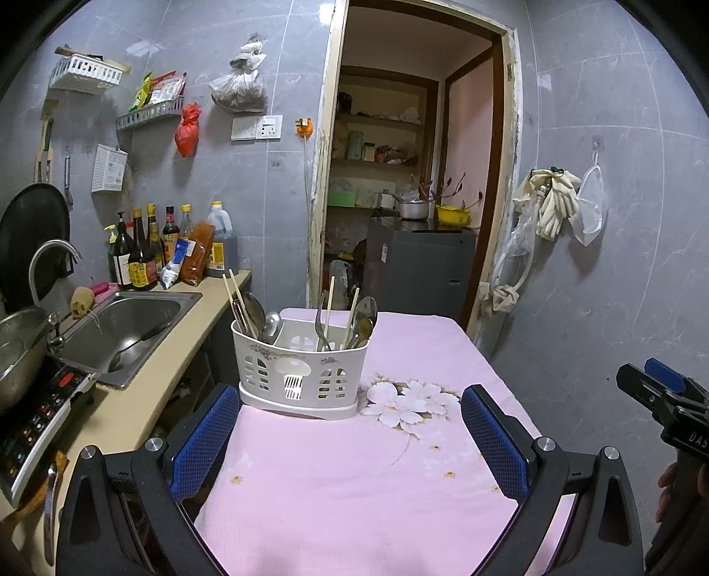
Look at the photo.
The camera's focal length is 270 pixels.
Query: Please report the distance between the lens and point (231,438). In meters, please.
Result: 0.3 metres
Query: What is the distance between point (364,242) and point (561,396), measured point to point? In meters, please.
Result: 1.6 metres
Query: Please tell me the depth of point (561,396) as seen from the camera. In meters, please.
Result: 0.7 metres
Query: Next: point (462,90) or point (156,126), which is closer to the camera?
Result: point (156,126)
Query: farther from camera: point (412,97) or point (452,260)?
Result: point (412,97)
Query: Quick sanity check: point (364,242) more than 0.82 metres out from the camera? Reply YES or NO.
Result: YES
